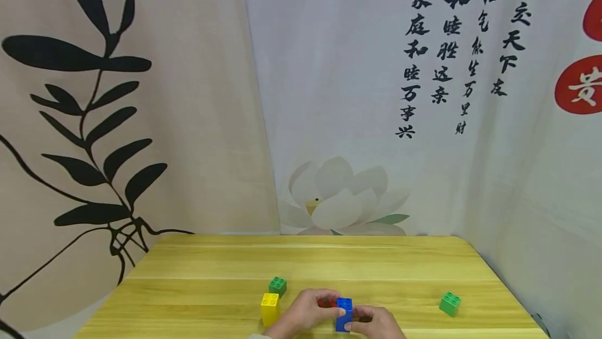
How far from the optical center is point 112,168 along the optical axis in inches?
26.67

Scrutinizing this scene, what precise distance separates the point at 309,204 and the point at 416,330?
42.7 centimetres

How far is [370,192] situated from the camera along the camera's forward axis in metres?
0.766

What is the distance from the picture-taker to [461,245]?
31.30 inches

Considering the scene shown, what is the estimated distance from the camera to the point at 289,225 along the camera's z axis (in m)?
0.839

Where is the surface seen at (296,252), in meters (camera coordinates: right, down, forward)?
(-0.013, 0.276, 0.789)

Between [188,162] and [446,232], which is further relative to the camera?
[446,232]

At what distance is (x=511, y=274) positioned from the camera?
2.065 ft

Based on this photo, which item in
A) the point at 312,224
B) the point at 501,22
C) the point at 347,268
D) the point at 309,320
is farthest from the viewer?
the point at 312,224

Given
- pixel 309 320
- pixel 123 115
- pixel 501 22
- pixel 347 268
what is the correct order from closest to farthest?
pixel 309 320 < pixel 501 22 < pixel 123 115 < pixel 347 268

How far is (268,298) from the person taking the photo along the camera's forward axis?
544mm

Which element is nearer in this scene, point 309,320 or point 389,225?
point 309,320

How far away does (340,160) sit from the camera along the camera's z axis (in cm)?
71.9

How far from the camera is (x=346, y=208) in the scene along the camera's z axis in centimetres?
80.0

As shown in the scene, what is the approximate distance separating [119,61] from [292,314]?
68.6 cm

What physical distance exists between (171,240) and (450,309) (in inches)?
31.42

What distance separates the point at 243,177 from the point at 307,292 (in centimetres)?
37.9

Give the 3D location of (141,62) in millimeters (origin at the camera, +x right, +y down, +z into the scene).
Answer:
(-350, -261, 599)

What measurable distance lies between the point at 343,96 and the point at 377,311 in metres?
0.530

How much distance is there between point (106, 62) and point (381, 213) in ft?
2.692

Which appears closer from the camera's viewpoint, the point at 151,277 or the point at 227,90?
the point at 227,90

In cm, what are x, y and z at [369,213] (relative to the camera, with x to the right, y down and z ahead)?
(21.5, 15.2, 80.5)

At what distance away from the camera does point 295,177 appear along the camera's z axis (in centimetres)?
74.9
